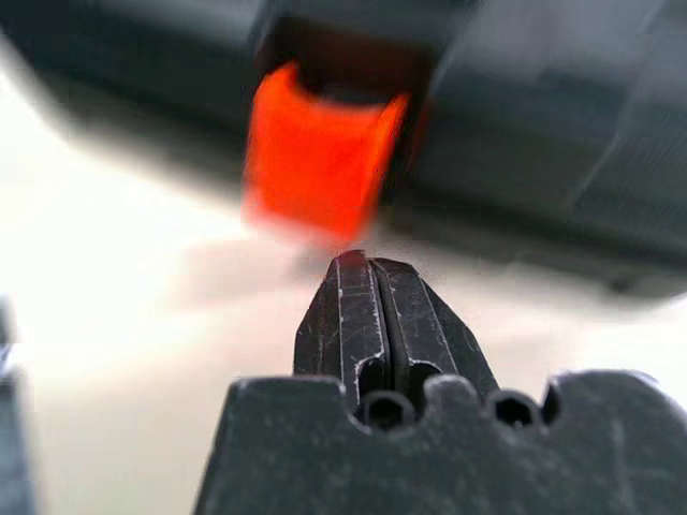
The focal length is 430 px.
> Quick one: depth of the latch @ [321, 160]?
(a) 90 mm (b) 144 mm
a
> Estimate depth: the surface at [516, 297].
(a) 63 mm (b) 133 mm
b
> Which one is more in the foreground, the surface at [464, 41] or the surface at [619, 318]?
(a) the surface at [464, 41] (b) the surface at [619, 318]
a
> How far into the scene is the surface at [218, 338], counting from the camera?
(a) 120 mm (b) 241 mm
a
